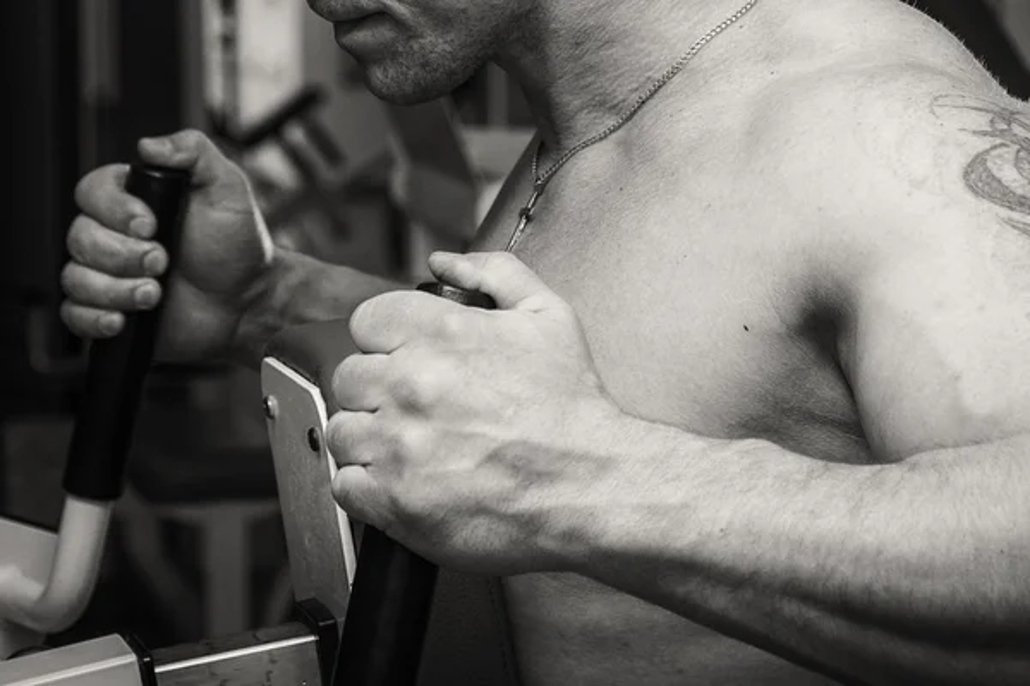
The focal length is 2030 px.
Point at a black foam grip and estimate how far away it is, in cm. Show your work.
Location: (122, 357)
Opposite edges: (88, 498), (170, 172)
Size in pixels = sqrt((170 - 88)**2 + (498 - 172)**2) = 336 px
Actual size ~ 14.5 cm
Depth = focal length * actual size / size in pixels = 2030 * 14.5 / 336 = 87.6 cm
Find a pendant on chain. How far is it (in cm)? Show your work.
Location: (526, 216)
Opposite edges: (508, 251), (541, 184)
Size in pixels = sqrt((541 - 508)**2 + (251 - 184)**2) = 75 px
Actual size ~ 3.3 cm
Depth = focal length * actual size / size in pixels = 2030 * 3.3 / 75 = 89.3 cm
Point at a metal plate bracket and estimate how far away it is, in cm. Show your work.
Location: (306, 487)
Opposite edges: (278, 361), (333, 614)
Size in pixels = sqrt((333 - 278)**2 + (614 - 361)**2) = 259 px
Actual size ~ 10.5 cm
Depth = focal length * actual size / size in pixels = 2030 * 10.5 / 259 = 82.3 cm
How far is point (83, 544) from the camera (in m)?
0.872
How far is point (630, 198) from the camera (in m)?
0.822
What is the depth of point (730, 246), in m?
0.756
